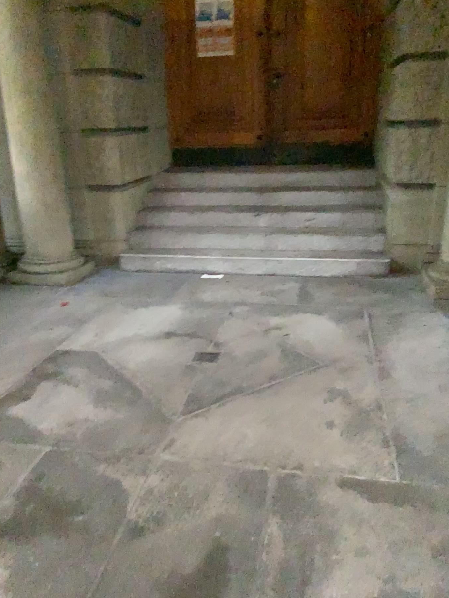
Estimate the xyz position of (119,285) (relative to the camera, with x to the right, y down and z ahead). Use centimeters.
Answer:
(-91, -12, 454)

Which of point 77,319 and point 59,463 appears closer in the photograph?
point 59,463

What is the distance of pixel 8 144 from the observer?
14.1 feet

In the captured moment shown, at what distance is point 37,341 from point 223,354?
1.26 metres

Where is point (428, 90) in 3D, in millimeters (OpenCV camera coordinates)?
(1625, -1667, 4151)

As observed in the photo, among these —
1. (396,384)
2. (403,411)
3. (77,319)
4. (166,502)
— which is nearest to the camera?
(166,502)

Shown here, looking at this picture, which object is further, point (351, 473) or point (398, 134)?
point (398, 134)

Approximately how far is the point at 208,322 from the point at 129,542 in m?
2.04

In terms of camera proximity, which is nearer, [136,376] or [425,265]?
[136,376]

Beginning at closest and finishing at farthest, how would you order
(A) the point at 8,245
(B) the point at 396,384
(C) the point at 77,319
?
(B) the point at 396,384 < (C) the point at 77,319 < (A) the point at 8,245

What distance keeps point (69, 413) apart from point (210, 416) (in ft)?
2.31

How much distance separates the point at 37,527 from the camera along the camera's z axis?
6.20 feet

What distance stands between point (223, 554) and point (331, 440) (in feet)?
2.60

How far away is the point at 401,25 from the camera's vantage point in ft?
14.2

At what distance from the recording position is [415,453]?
2234 millimetres

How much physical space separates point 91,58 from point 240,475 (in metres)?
3.95

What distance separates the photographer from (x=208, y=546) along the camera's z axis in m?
1.78

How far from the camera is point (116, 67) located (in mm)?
4709

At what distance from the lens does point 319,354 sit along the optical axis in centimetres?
319

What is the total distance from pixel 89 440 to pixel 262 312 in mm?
1814

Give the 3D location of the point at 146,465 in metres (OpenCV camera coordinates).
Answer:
(-0.33, 0.70, 2.21)

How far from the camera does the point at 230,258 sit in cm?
489

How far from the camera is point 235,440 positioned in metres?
2.37
